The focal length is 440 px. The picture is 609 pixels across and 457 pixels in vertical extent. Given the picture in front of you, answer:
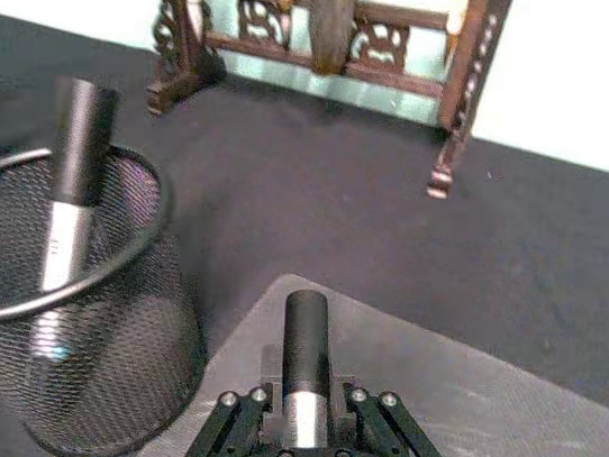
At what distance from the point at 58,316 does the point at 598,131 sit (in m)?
0.36

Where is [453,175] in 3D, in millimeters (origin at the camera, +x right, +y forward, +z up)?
(110, 331, 39)

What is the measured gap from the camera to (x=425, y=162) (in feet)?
1.12

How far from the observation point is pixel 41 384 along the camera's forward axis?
0.468 feet

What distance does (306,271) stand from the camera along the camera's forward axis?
0.26m

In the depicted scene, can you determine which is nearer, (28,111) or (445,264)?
(445,264)

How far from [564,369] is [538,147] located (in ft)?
0.67

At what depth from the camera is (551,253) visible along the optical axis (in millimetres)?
273

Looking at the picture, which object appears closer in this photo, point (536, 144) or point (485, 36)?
point (485, 36)

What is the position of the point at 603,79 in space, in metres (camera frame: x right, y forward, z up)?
(0.206, 0.310, 0.103)

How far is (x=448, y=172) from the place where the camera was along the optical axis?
30.0 cm

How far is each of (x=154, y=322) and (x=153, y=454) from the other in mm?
60

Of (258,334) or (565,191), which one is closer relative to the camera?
(258,334)

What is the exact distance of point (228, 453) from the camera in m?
0.12

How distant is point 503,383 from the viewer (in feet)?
0.68

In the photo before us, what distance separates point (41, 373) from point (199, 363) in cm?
7.7

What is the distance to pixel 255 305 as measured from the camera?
236 millimetres
